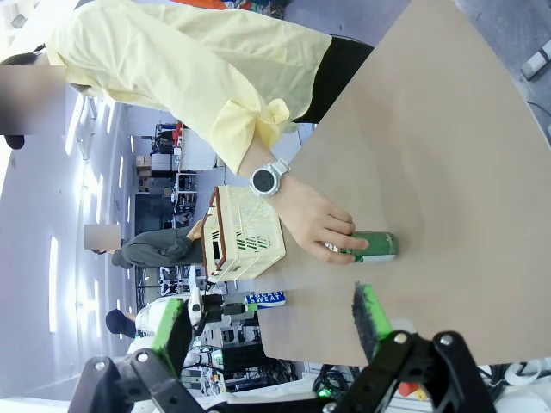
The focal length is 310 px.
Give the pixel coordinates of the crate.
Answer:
(249, 232)

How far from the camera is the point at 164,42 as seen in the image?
0.476m

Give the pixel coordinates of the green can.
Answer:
(370, 246)
